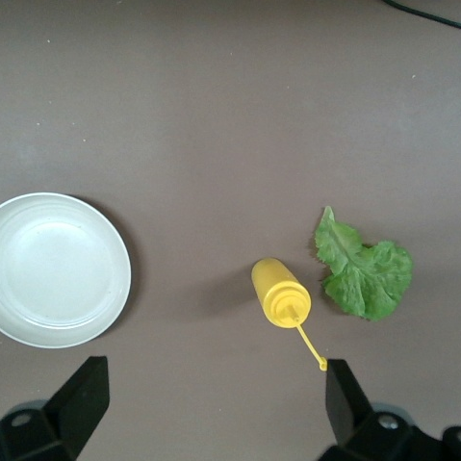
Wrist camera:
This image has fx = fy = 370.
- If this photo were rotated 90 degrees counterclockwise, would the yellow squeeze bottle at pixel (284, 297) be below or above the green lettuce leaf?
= below
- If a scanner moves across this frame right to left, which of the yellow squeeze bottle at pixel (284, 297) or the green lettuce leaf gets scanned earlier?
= the green lettuce leaf
